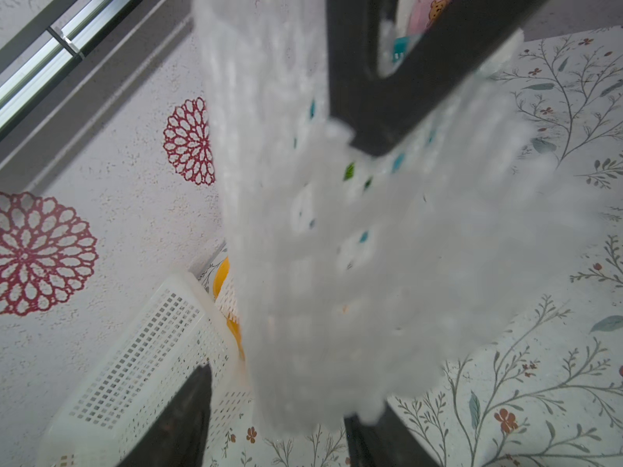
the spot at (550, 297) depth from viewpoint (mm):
279
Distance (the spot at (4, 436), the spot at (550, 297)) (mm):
890
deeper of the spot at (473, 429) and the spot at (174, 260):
spot at (174, 260)
